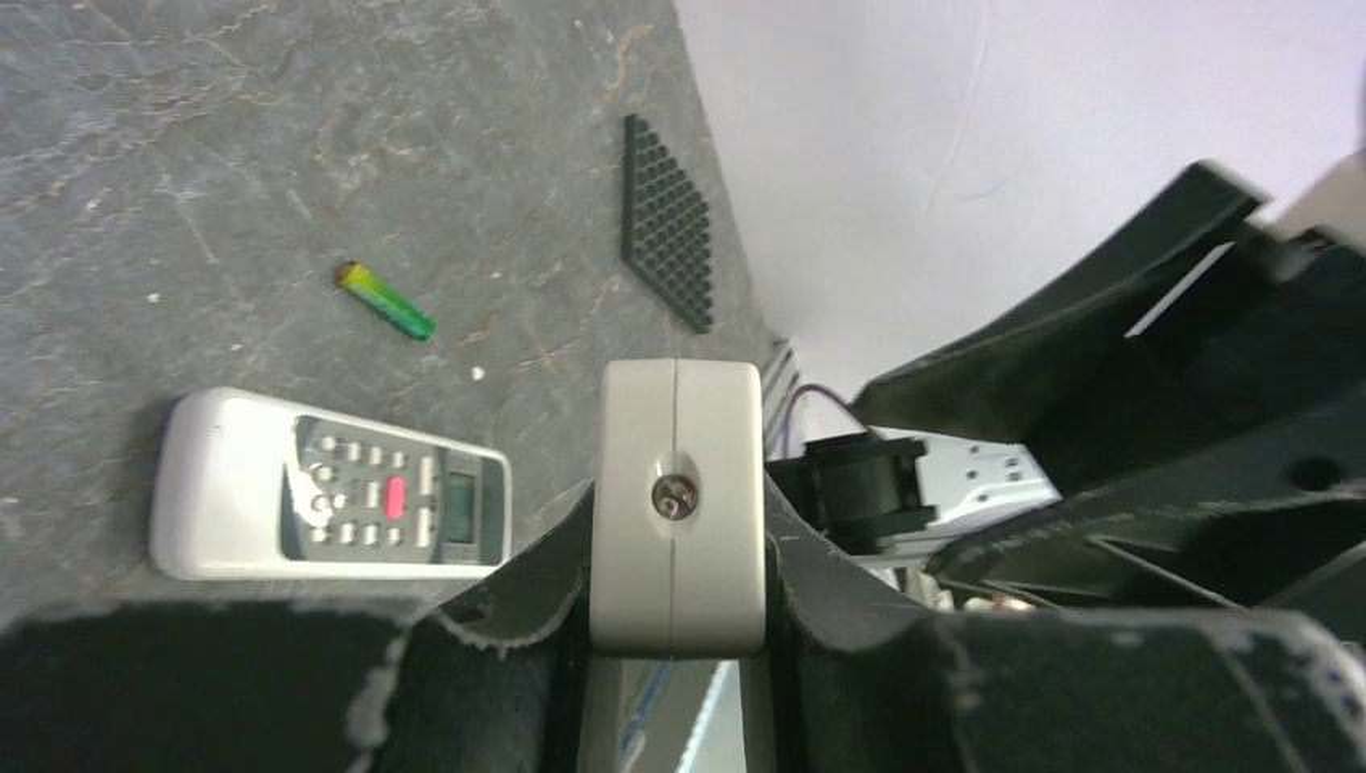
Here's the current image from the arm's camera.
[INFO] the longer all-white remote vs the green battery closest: longer all-white remote
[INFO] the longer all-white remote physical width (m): 0.053
